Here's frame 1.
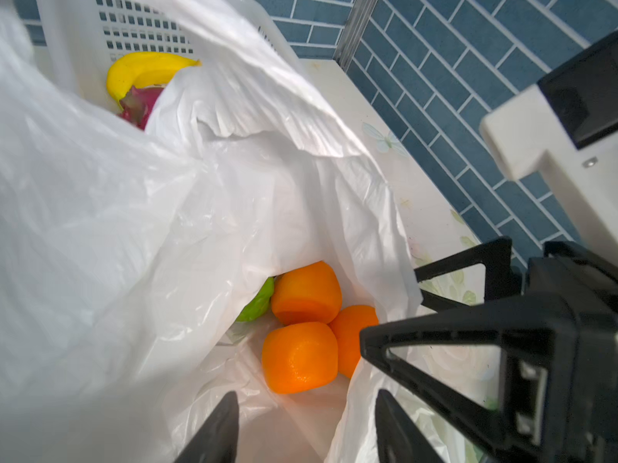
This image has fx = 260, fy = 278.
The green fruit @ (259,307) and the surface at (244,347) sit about 4.1 centimetres from each other.
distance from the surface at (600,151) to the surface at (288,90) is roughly 11.2 centimetres
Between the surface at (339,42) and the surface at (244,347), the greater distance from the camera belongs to the surface at (339,42).
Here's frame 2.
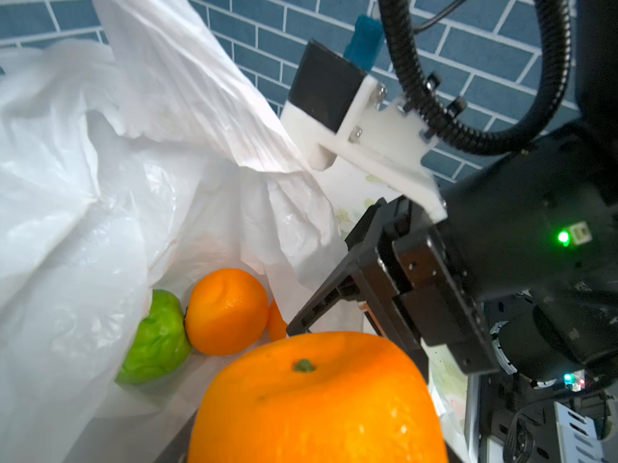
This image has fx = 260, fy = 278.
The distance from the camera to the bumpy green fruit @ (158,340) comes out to 19.7 centimetres.
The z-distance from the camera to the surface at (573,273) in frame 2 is 8.8 centimetres.
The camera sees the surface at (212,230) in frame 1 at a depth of 14.6 centimetres.
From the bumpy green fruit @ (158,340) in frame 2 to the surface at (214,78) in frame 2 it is 18.3 centimetres.
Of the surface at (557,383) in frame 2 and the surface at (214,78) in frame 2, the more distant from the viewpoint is the surface at (557,383) in frame 2.
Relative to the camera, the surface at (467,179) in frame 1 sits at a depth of 57.0 centimetres.
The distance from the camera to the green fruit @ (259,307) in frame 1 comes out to 25.9 centimetres.
